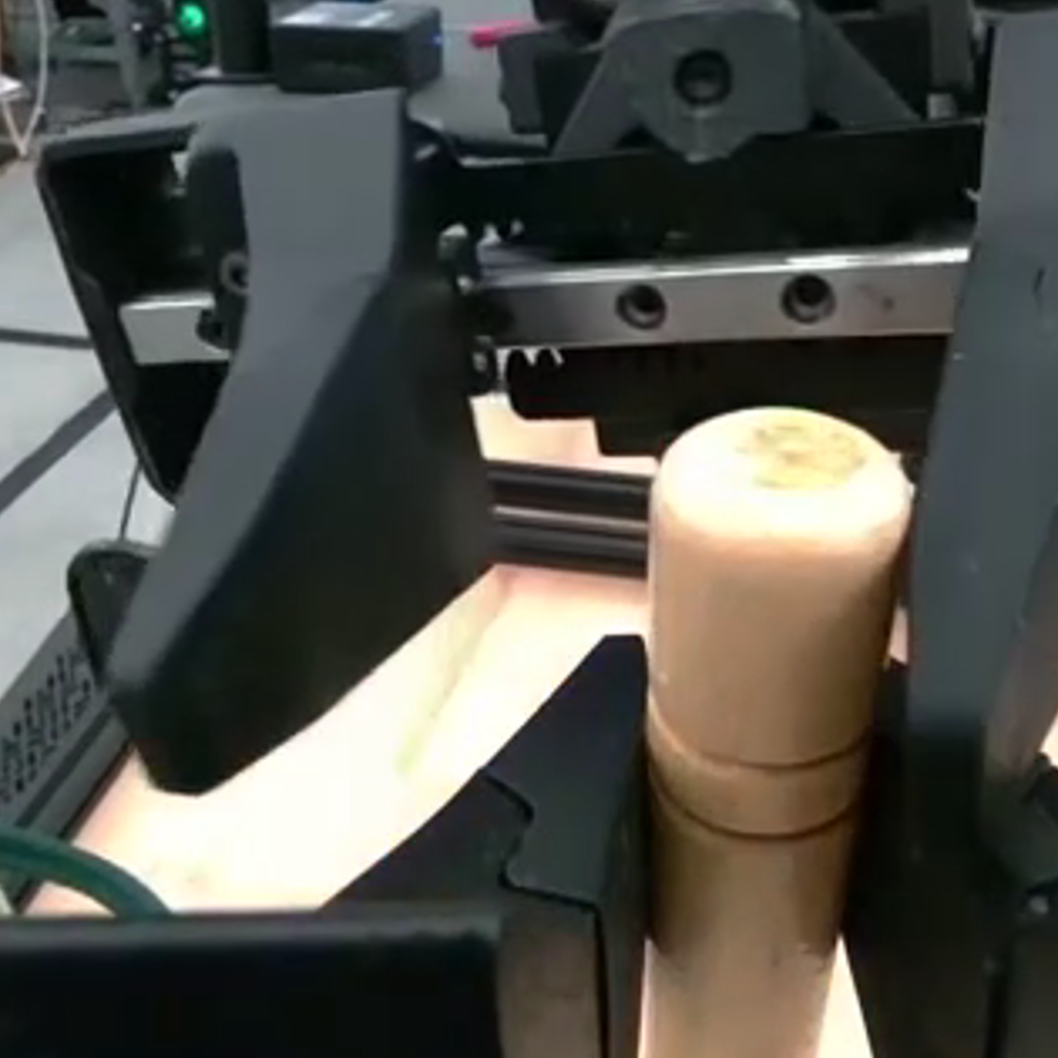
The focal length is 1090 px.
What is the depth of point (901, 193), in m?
0.12
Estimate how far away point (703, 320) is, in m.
0.13
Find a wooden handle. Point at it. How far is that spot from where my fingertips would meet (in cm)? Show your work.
Where the fingertips would meet: pixel (714, 672), depth ~ 11.0 cm
Wooden handle: pixel (774, 592), depth ~ 7.2 cm
Ahead = object depth - fingertip depth = 7.2 - 11.0 = -3.8 cm
Right of the fingertips ~ 0.1 cm
Down from the fingertips ~ -1.2 cm
Straight-line distance = sqrt(ahead**2 + right**2 + down**2) = sqrt((-3.8)**2 + 0.1**2 + (-1.2)**2) = 4.0 cm
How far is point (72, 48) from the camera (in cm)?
419.1
